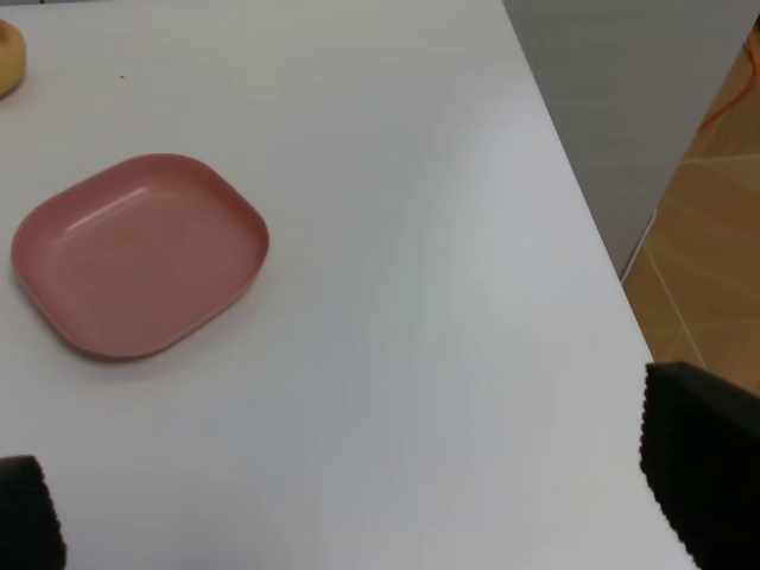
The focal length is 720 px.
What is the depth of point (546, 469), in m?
0.39
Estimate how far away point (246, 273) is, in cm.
46.2
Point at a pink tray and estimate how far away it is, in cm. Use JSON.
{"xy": [140, 252], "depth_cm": 47.0}
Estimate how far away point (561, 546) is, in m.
0.37
